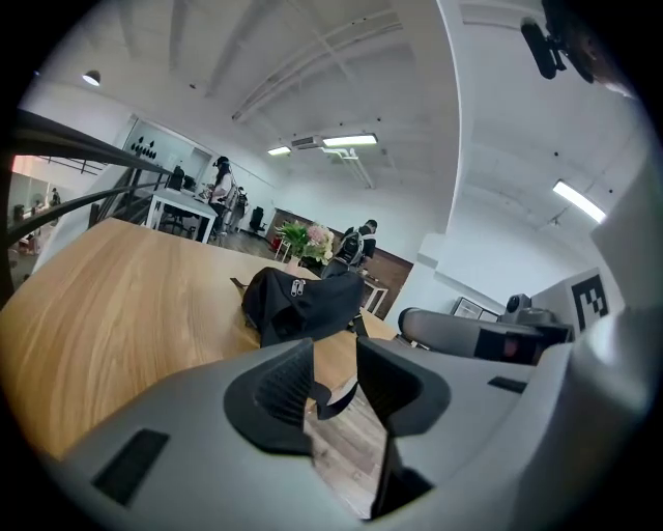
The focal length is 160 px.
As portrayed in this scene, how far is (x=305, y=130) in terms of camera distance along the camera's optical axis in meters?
3.26

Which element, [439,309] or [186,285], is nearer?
[186,285]

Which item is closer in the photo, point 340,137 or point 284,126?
point 340,137

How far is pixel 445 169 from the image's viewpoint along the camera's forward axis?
1149 mm

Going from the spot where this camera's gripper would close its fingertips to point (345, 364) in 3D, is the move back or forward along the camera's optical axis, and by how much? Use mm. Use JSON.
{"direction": "forward", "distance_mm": 240}

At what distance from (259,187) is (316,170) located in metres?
2.19

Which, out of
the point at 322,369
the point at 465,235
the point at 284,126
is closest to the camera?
the point at 322,369

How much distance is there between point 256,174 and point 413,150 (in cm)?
507.9

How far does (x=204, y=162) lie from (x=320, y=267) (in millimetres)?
5313

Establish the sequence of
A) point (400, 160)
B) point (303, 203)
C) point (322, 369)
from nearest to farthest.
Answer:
1. point (322, 369)
2. point (400, 160)
3. point (303, 203)

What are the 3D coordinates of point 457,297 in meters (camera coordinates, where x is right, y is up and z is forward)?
(2.241, -0.589, 2.328)

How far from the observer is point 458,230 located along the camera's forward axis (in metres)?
2.42

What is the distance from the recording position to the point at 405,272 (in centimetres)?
301.9

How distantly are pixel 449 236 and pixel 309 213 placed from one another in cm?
371.0

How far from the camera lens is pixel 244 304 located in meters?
0.33

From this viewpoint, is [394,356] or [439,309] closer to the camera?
[394,356]

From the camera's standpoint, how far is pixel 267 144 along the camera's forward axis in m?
4.61

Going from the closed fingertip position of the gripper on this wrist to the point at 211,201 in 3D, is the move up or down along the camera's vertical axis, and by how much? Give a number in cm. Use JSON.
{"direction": "up", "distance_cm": 105.1}

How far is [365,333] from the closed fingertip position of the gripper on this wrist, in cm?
47.9

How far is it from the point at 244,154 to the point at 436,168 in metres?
5.80

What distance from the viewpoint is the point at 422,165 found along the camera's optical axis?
253.6cm

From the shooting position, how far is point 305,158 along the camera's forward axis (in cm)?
426.2

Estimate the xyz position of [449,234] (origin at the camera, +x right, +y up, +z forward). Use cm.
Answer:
(218.3, 54.7, 249.4)

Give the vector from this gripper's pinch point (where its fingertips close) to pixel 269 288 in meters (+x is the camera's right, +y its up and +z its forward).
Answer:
(-0.118, 0.010, 0.155)

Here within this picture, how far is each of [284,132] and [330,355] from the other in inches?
212.59

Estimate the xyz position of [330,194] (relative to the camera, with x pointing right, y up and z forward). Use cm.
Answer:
(-2.5, 200.7, 427.1)

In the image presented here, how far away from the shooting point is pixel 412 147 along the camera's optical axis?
2259 millimetres
